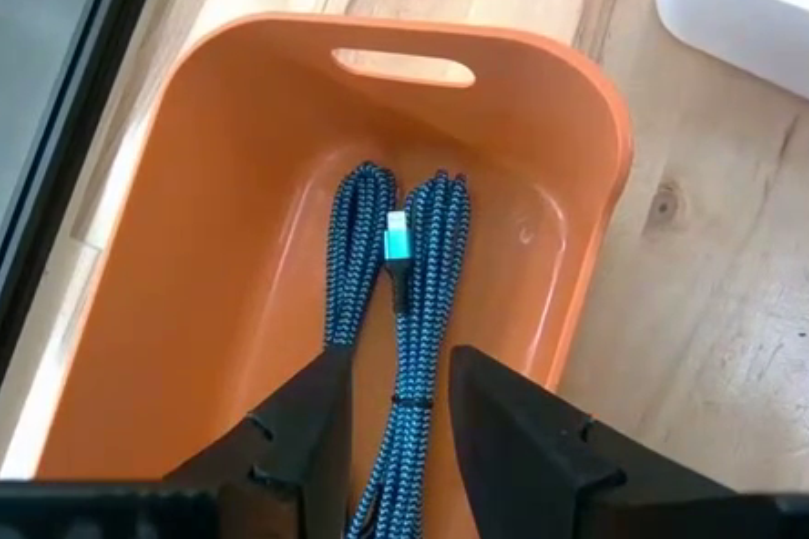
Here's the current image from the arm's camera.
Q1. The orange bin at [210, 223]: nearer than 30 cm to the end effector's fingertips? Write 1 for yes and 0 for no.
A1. 1

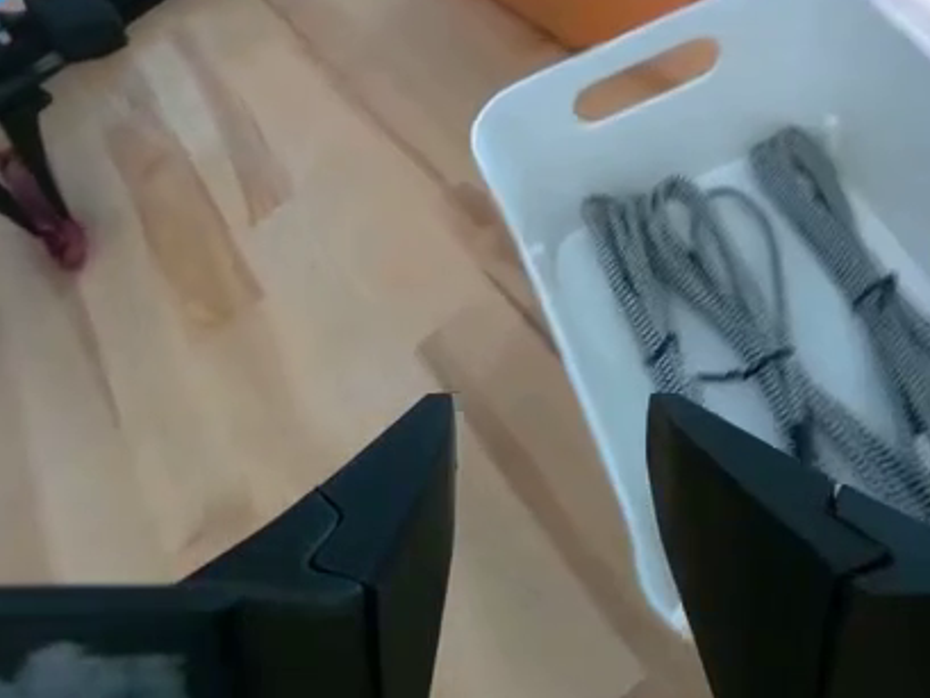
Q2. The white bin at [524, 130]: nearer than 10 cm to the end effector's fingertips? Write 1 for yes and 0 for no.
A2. 0

